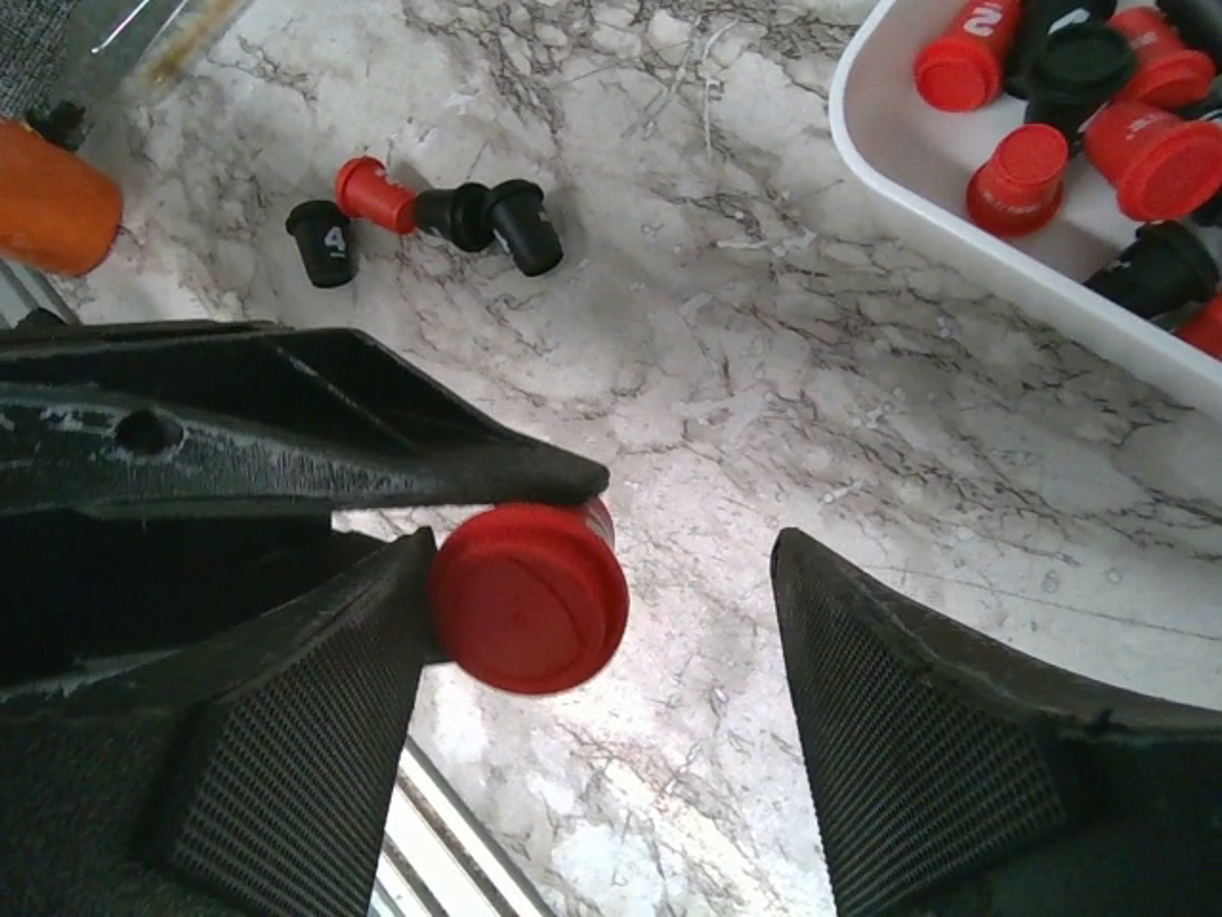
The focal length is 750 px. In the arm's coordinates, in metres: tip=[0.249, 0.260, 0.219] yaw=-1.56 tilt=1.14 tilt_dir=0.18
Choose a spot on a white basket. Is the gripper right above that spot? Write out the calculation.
White basket: pixel (913, 153)
Spot straight below the gripper: (586, 553)
Gap right in the picture ~ 0.080 m
Gap up in the picture ~ 0.196 m
Picture right, in the arm's axes = (cos(yaw), sin(yaw)) = (cos(-1.56), sin(-1.56)) = (0.011, -1.000)
Picture up, in the arm's axes = (-sin(yaw), cos(yaw)) = (1.000, 0.011)
Move = gap right * picture right + gap up * picture up = 0.080 * (0.011, -1.000) + 0.196 * (1.000, 0.011) = (0.197, -0.078) m
New position = tip + move = (0.249, 0.260) + (0.197, -0.078) = (0.446, 0.182) m
Distance to move = sqrt(0.197**2 + (-0.078)**2) = 0.212 m
Lined up (within 0.02 m)? 0.212 >= 0.02, so no
